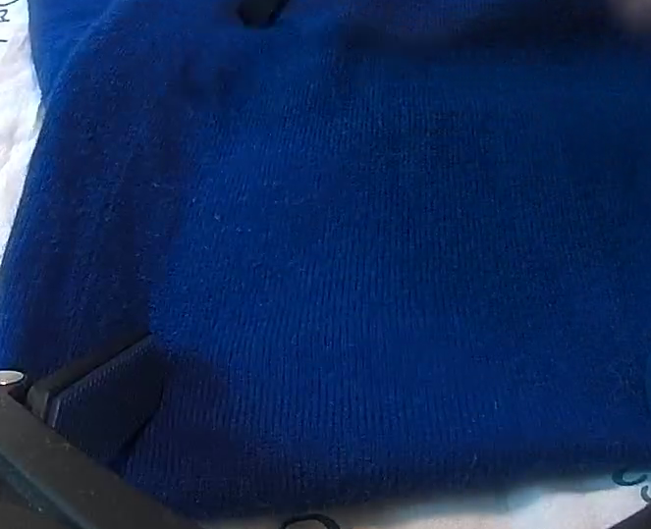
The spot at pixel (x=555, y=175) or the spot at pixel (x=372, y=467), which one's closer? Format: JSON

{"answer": "spot at pixel (x=372, y=467)"}

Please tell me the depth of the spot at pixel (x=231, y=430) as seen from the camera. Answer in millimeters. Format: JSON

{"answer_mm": 138}

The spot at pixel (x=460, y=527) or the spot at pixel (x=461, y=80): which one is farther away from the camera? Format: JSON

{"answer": "spot at pixel (x=461, y=80)"}

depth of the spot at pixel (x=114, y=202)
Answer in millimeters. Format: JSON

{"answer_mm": 174}

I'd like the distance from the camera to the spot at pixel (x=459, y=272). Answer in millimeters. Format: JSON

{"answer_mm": 158}

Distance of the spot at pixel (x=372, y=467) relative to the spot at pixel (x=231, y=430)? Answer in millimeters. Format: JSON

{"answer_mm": 28}

